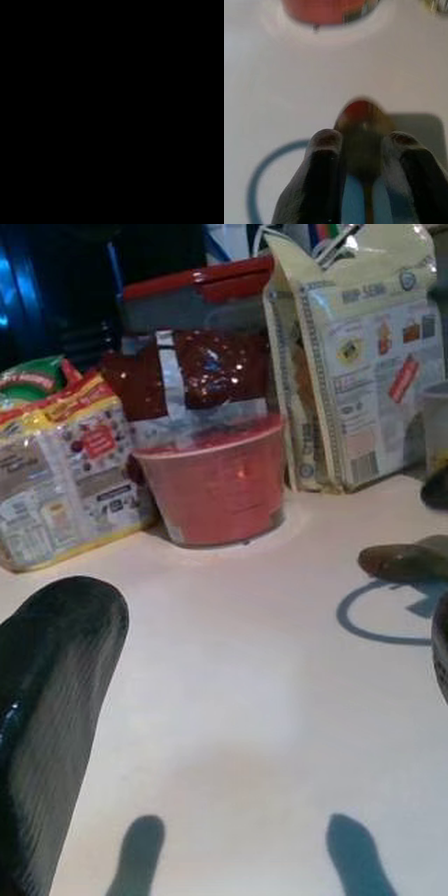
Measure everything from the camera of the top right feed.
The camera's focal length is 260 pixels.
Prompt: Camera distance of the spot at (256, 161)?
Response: Approx. 16.3 cm

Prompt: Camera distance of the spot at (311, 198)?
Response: Approx. 6.3 cm

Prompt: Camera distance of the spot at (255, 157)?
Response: Approx. 16.5 cm

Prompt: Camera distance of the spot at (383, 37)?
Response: Approx. 23.4 cm

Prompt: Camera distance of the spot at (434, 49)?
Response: Approx. 21.8 cm

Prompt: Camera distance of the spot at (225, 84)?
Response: Approx. 21.0 cm

